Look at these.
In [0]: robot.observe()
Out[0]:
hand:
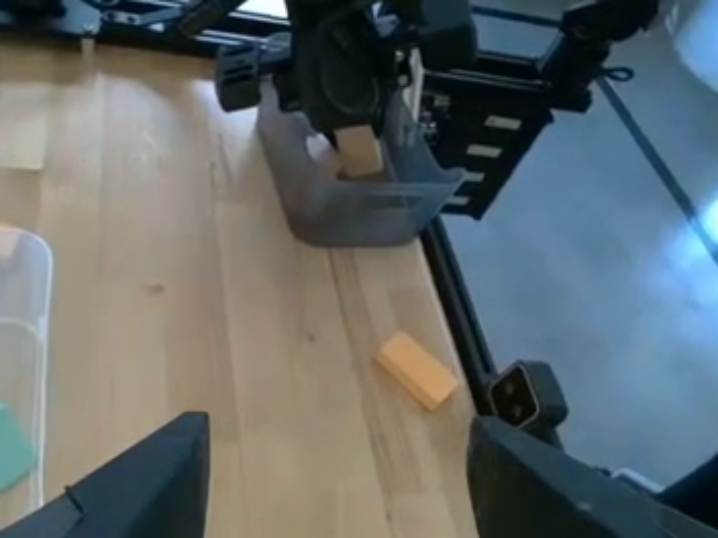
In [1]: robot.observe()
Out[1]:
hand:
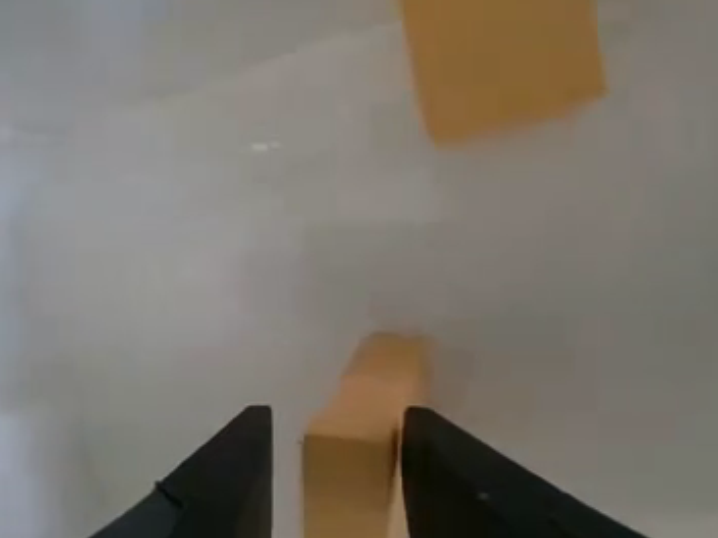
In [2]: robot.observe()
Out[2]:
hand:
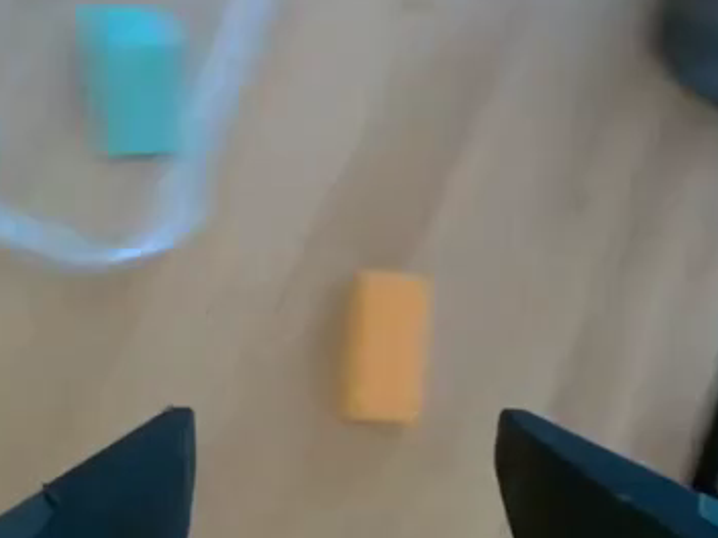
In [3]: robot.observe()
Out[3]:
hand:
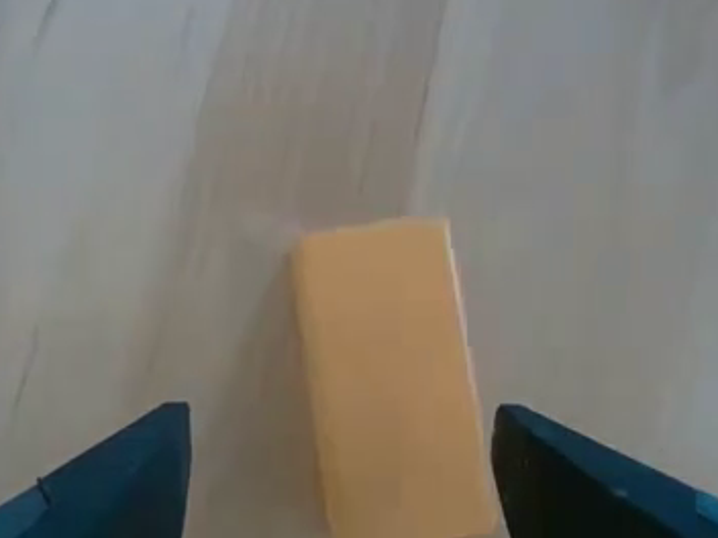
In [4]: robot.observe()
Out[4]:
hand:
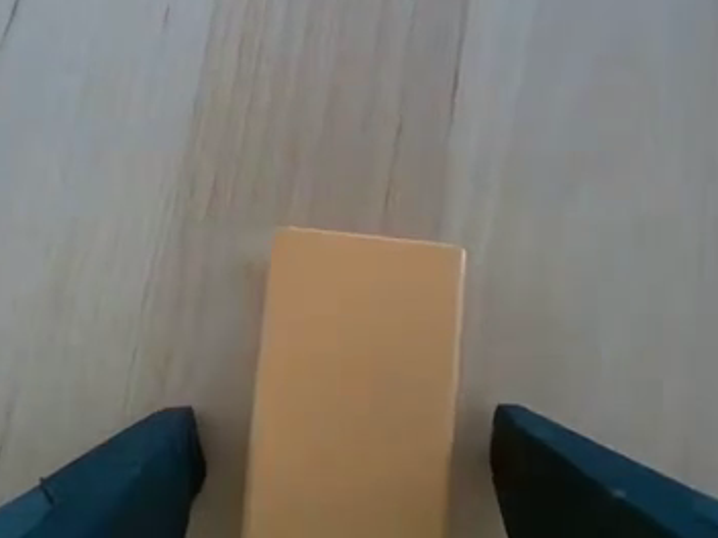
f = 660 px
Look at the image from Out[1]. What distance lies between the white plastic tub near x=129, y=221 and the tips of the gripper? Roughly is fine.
The gap is 8cm.
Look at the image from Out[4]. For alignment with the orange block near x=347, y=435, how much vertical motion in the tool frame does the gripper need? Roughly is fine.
Shift 1cm up to line up.
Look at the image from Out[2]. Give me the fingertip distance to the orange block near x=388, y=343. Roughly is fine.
roughly 17cm
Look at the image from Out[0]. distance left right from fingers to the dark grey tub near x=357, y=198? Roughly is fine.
5cm to the right to line up with the dark grey tub near x=357, y=198.
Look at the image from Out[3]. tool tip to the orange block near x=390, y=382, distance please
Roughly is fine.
The gap is 3cm.
